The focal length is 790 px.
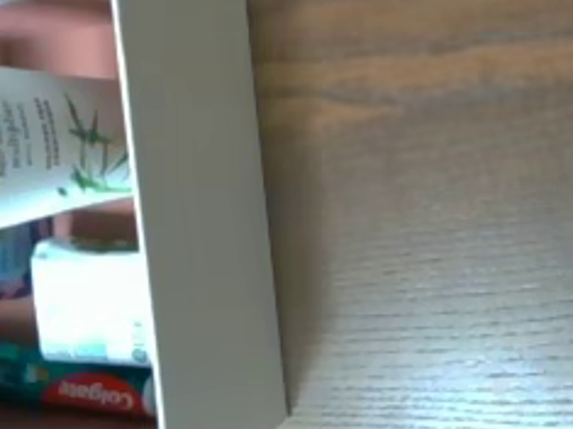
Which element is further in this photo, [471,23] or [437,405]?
[437,405]

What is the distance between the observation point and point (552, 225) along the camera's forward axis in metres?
0.30

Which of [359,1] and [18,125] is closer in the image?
[18,125]

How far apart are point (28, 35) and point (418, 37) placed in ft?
0.63

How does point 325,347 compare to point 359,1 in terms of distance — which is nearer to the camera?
point 359,1

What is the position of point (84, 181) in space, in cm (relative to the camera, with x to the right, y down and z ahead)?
(-7.5, -1.3, 29.7)

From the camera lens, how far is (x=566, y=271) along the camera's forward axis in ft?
0.98

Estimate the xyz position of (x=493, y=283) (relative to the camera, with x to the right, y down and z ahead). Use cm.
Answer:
(8.2, 2.7, 31.3)

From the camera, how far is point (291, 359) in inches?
14.07

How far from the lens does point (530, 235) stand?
0.30 metres

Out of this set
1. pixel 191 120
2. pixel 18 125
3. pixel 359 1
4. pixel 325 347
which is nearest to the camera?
pixel 18 125

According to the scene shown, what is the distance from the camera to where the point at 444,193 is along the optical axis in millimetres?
317

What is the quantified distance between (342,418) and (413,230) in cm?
9.0

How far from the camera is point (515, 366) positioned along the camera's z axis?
313mm

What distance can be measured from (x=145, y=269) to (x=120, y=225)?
11.8 centimetres

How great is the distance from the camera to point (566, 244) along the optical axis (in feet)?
0.98

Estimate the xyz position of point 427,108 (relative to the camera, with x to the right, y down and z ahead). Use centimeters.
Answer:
(5.7, -4.3, 31.5)

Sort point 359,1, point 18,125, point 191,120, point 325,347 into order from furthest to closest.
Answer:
point 325,347 > point 359,1 > point 191,120 > point 18,125

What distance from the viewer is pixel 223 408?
309mm

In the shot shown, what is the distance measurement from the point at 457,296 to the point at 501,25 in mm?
109

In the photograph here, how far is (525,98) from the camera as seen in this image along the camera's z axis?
0.975 ft

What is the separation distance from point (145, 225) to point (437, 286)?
0.405ft

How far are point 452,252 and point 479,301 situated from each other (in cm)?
2.2
